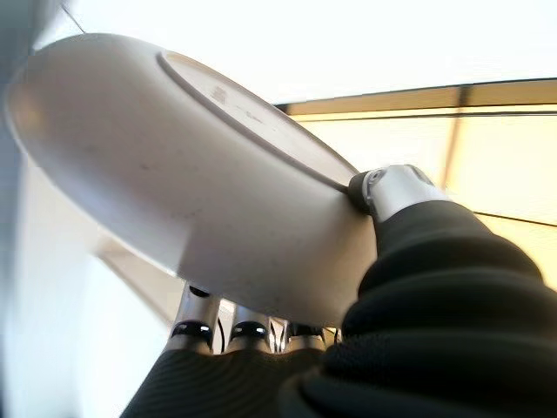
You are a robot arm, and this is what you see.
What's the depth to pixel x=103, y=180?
Pixel x=103, y=180 sits about 2.9 inches away.
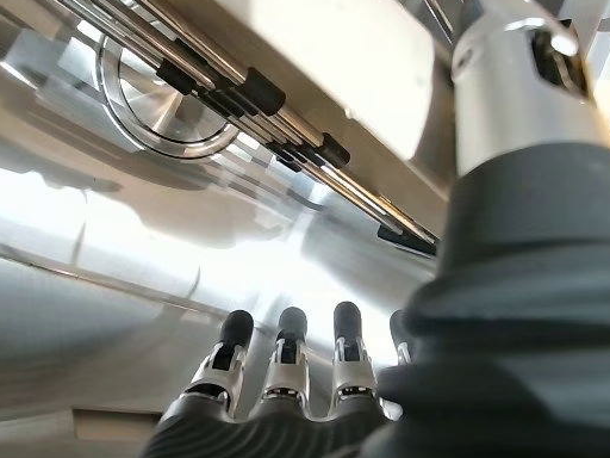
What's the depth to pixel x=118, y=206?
Pixel x=118, y=206 sits about 12.9 inches away.
